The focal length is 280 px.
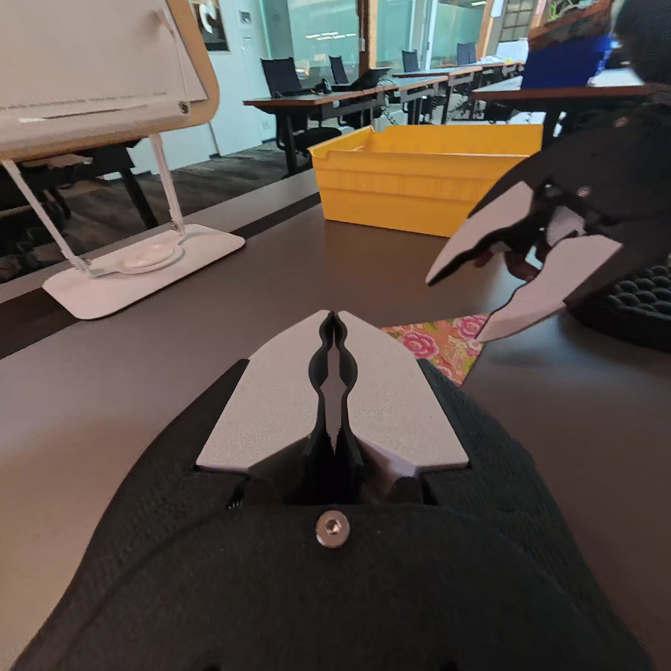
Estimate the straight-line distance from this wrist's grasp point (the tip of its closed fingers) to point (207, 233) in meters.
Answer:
0.397

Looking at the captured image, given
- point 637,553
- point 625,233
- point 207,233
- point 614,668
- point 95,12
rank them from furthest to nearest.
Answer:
point 207,233
point 95,12
point 625,233
point 637,553
point 614,668

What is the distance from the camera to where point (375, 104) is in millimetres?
2501

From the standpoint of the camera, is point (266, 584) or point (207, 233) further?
point (207, 233)

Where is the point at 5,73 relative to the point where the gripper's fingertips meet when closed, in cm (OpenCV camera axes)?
(-27.1, -20.6, 8.8)

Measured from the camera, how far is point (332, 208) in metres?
0.447

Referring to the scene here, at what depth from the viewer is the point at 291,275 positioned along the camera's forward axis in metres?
0.346

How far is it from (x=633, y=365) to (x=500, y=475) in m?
0.247

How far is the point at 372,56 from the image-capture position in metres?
3.739

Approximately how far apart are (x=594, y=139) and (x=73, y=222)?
3.770 meters

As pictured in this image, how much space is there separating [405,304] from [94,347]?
1.006 ft

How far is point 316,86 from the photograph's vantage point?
2279 mm

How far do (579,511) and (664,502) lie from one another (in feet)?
0.150

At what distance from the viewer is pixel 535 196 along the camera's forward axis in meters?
0.190

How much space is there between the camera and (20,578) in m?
0.143

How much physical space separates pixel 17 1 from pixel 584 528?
544 millimetres

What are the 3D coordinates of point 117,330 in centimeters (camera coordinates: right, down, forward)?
(-22.3, -0.5, 28.8)

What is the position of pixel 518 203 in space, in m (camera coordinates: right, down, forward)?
(0.127, -0.092, 0.195)

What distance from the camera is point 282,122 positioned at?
2.264 m

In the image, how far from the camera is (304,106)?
6.942 feet

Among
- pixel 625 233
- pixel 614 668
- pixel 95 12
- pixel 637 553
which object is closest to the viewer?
pixel 614 668

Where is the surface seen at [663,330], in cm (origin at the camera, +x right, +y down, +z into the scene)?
(25.4, -0.4, 21.8)

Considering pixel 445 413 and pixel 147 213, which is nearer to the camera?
pixel 445 413

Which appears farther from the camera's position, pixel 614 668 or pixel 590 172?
pixel 590 172

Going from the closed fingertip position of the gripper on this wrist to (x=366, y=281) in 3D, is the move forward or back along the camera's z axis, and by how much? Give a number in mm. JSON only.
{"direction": "forward", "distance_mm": 182}

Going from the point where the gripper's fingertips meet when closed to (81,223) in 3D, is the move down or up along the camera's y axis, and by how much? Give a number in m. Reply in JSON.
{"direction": "up", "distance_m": 1.040}

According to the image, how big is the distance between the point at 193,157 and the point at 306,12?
2696 mm
